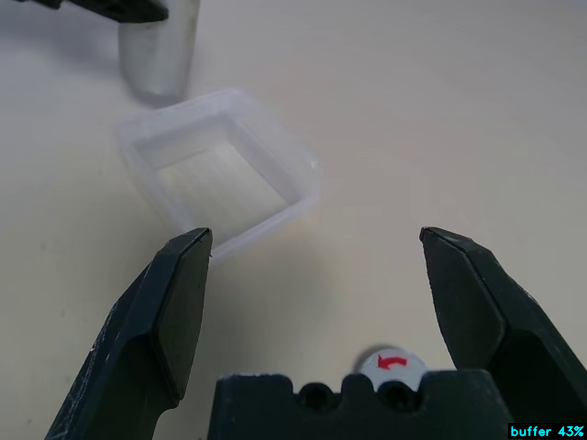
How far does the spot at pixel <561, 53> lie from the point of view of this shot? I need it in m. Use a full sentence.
Looking through the camera, the spot at pixel <561, 53> is about 0.569 metres away.
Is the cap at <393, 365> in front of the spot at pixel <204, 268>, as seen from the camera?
No.
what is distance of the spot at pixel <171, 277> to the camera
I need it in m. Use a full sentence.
Looking through the camera, the spot at pixel <171, 277> is about 0.090 metres away.
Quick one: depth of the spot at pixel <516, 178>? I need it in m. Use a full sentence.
Looking through the camera, the spot at pixel <516, 178> is about 0.345 metres away.
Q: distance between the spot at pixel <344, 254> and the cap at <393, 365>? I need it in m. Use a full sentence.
distance from the spot at pixel <344, 254> to the cap at <393, 365> is roughly 0.080 metres
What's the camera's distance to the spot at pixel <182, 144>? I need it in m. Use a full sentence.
As far as I can tell, the spot at pixel <182, 144> is 0.279 metres from the camera.
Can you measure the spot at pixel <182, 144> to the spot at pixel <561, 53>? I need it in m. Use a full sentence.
Measured in 3D, the distance from the spot at pixel <182, 144> to the spot at pixel <561, 53> is 0.626 metres.
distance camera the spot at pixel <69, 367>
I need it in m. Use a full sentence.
The camera is separated from the spot at pixel <69, 367> by 0.178 metres.
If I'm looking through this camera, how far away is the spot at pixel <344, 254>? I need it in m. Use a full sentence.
As far as I can tell, the spot at pixel <344, 254> is 0.254 metres from the camera.
